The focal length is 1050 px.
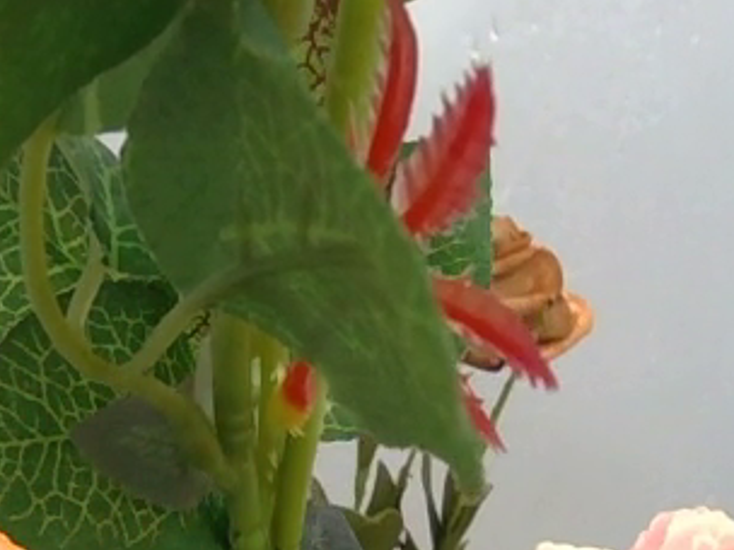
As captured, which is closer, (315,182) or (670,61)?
(315,182)

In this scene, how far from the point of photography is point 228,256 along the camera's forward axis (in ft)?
0.29

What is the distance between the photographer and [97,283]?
0.10 metres

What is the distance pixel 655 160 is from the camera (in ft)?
2.15

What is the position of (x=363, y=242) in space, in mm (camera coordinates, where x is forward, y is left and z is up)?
(81, 0, 2)

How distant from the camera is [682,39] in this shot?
0.64 meters

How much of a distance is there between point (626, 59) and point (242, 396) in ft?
1.83

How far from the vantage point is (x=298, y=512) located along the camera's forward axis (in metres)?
0.11

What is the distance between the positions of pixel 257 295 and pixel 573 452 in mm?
631

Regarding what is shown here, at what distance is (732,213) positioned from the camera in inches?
27.83

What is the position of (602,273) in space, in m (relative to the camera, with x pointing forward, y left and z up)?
(0.660, -0.143, -0.001)

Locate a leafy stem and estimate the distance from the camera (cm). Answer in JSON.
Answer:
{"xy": [266, 445], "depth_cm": 10.3}

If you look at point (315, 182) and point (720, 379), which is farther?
point (720, 379)

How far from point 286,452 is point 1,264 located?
0.03 m

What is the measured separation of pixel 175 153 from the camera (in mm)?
86

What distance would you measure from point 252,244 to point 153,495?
33 millimetres

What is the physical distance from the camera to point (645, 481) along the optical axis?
0.74 metres
